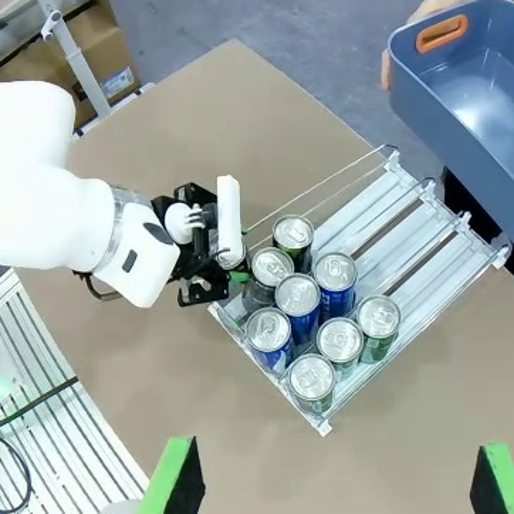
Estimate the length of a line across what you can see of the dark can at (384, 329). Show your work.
Physical span ≈ 4.2 cm
Edges: (361, 329), (398, 329)
Apparent span = 398 − 361 = 37 px
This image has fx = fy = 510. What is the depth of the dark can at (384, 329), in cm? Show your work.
Depth = focal length × physical span ÷ apparent span = 510 × 4.2 ÷ 37 = 57.9 cm
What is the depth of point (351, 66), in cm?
199.4
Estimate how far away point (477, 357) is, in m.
0.707
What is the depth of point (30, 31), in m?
1.617
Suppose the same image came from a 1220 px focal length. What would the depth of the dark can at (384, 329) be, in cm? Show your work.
Depth = focal length × physical span ÷ apparent span = 1220 × 4.2 ÷ 37 = 138.5 cm
